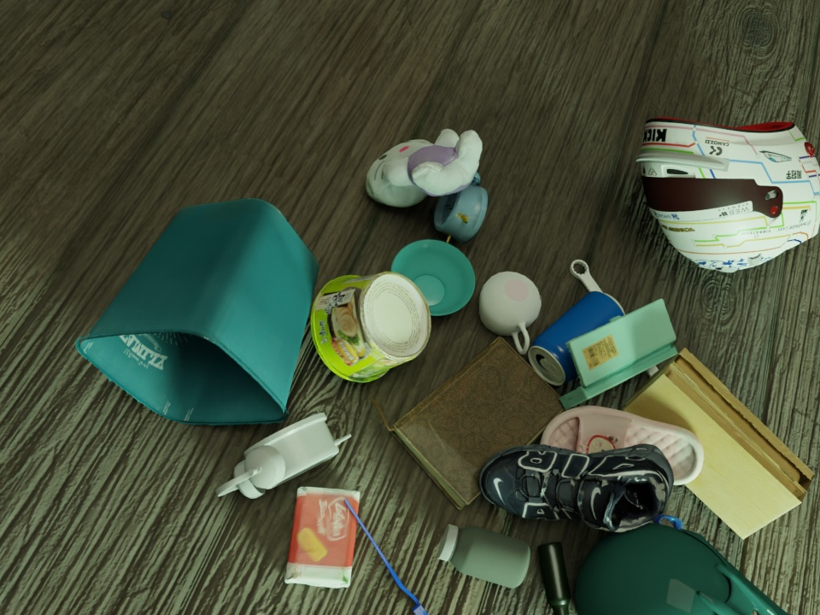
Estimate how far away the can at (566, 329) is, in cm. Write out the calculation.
Edge pixels: (538, 374), (614, 298)
Real size across the view: about 15.7 cm
Apparent size = sqrt((614 - 538)^2 + (374 - 298)^2) = 107 px
Focal length: about 780 px
Distance from the camera = focal length * real size / apparent size = 780 * 15.7 / 107 = 114.4 cm
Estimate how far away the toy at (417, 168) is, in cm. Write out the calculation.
Edge pixels: (365, 184), (483, 147)
Real size across the view: about 18.0 cm
Apparent size = sqrt((483 - 365)^2 + (184 - 147)^2) = 124 px
Distance from the camera = focal length * real size / apparent size = 780 * 18.0 / 124 = 113.2 cm
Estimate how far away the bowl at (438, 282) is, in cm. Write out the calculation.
Edge pixels: (408, 243), (465, 305)
Real size across the view: about 12.2 cm
Apparent size = sqrt((465 - 408)^2 + (305 - 243)^2) = 84 px
Distance from the camera = focal length * real size / apparent size = 780 * 12.2 / 84 = 113.3 cm
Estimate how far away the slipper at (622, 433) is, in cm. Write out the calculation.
Edge pixels: (552, 418), (703, 464)
Real size across the view: about 21.4 cm
Apparent size = sqrt((703 - 552)^2 + (464 - 418)^2) = 158 px
Distance from the camera = focal length * real size / apparent size = 780 * 21.4 / 158 = 105.6 cm
